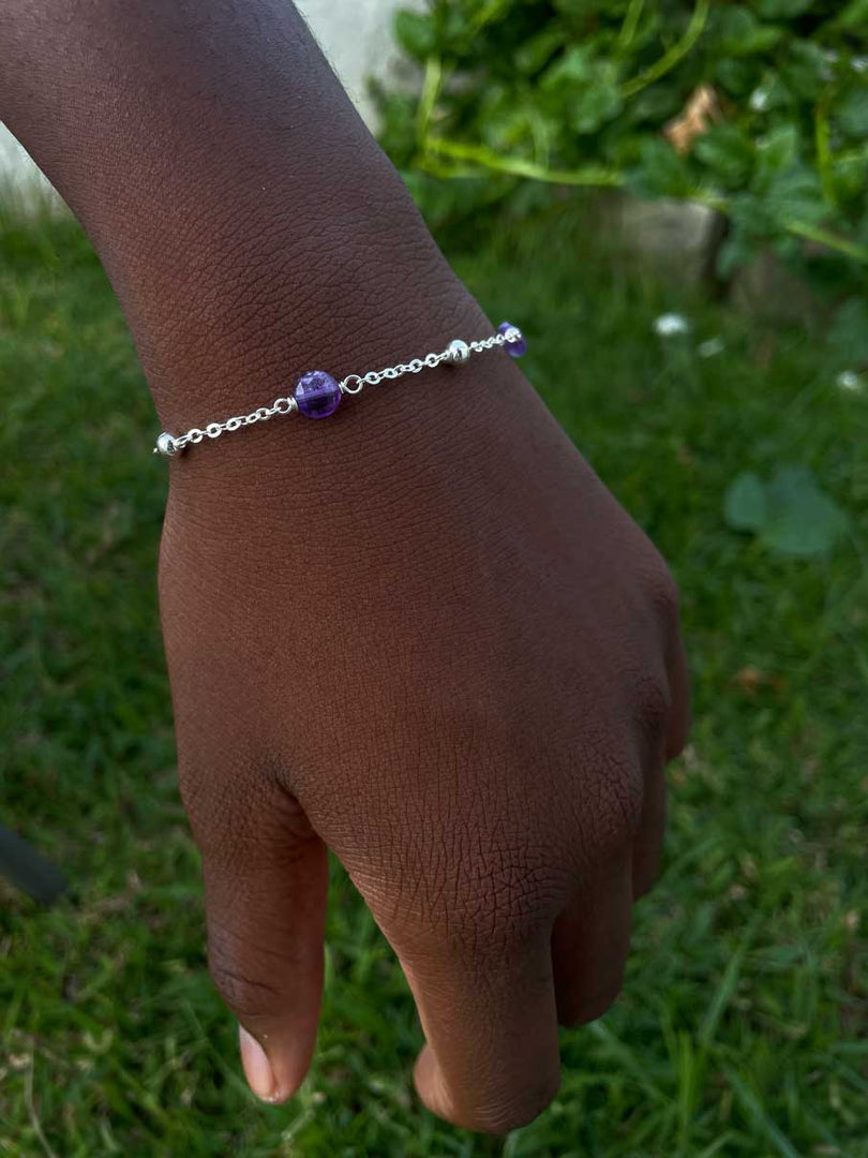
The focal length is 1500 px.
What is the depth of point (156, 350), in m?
0.230
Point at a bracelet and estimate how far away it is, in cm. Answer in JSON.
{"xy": [331, 391], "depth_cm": 22.4}
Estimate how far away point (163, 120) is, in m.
0.221
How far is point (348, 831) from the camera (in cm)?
22.8
